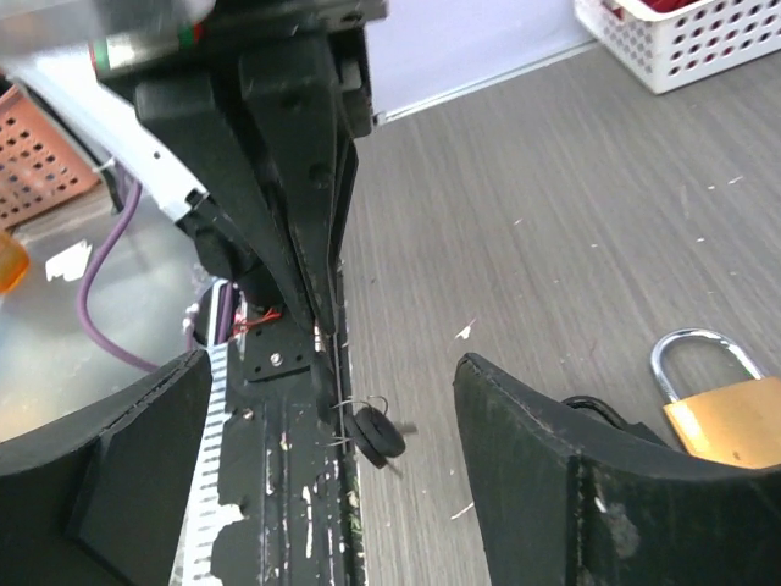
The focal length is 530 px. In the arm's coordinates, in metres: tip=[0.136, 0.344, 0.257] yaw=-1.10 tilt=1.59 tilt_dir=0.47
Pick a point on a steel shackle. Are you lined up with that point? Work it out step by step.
Steel shackle: pixel (685, 335)
Where the gripper would land if lowered straight down: (464, 573)
Error right in the image ≈ 0.172 m
Error up in the image ≈ 0.129 m
Image right, in the arm's axes = (cos(yaw), sin(yaw)) = (cos(-1.10), sin(-1.10)) = (0.454, -0.891)
Image up, in the arm's axes = (-sin(yaw), cos(yaw)) = (0.891, 0.454)
Move = error right × image right + error up × image up = 0.172 × (0.454, -0.891) + 0.129 × (0.891, 0.454) = (0.193, -0.095) m
Goal = tip + move = (0.136, 0.344) + (0.193, -0.095) = (0.329, 0.249) m
Length of the move = √(0.193² + (-0.095)²) = 0.215 m
Lined up (within 0.02 m)? 0.215 ≥ 0.02, so no
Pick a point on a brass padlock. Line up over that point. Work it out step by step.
Brass padlock: pixel (746, 426)
Where the gripper would land if lowered straight down: (464, 573)
Error right in the image ≈ 0.174 m
Error up in the image ≈ 0.056 m
Image right, in the arm's axes = (cos(yaw), sin(yaw)) = (cos(-1.10), sin(-1.10)) = (0.454, -0.891)
Image up, in the arm's axes = (-sin(yaw), cos(yaw)) = (0.891, 0.454)
Move = error right × image right + error up × image up = 0.174 × (0.454, -0.891) + 0.056 × (0.891, 0.454) = (0.129, -0.130) m
Goal = tip + move = (0.136, 0.344) + (0.129, -0.130) = (0.265, 0.214) m
Length of the move = √(0.129² + (-0.130)²) = 0.183 m
Lined up before moving (within 0.02 m)? 0.183 ≥ 0.02, so no
